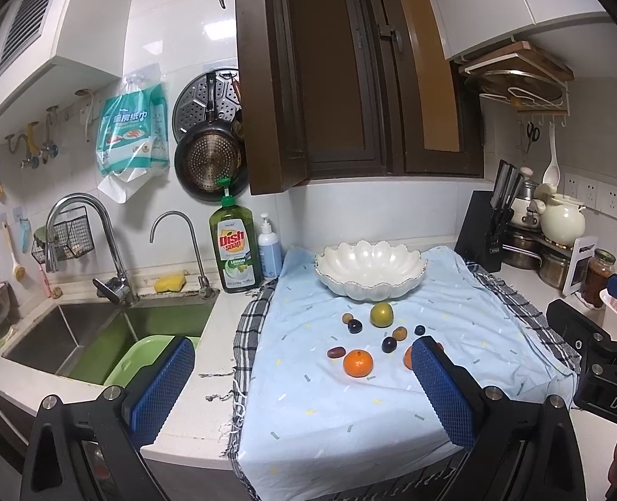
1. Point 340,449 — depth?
around 25.0 centimeters
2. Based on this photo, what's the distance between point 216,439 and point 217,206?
around 59.7 centimeters
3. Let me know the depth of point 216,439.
around 26.9 centimeters
